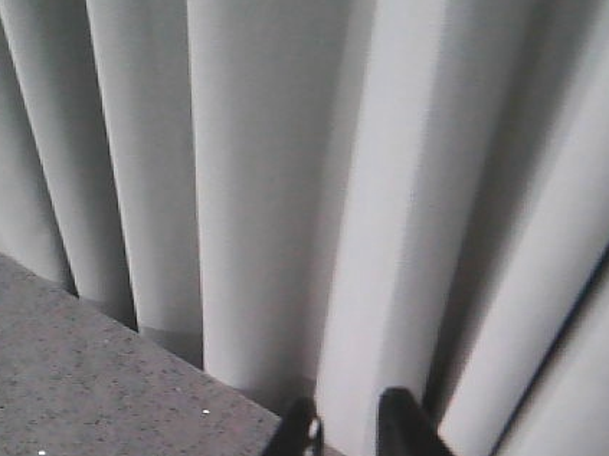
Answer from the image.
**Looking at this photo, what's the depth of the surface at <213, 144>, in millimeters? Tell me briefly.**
The surface at <213, 144> has a depth from the camera of 425 millimeters.

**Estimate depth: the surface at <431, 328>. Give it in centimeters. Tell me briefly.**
The surface at <431, 328> is at a depth of 42.1 centimeters.

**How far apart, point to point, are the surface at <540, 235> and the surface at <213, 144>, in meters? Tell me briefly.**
The surface at <540, 235> and the surface at <213, 144> are 0.200 meters apart.

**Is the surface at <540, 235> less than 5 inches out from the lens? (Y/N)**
N.

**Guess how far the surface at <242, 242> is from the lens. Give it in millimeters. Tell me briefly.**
Seen from the camera, the surface at <242, 242> lies at a depth of 482 millimeters.

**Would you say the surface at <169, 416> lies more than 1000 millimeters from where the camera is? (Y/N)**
N.

